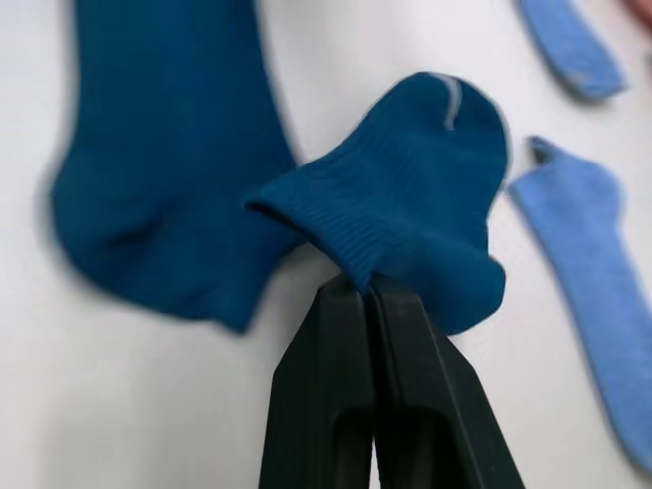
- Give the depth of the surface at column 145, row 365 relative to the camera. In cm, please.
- About 12.3 cm
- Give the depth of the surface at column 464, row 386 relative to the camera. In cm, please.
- About 6.3 cm
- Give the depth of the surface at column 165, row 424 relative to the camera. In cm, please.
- About 12.1 cm
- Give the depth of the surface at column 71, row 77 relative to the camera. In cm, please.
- About 13.7 cm
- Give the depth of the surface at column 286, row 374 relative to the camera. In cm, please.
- About 6.5 cm
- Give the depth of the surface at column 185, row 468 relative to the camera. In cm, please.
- About 12.0 cm
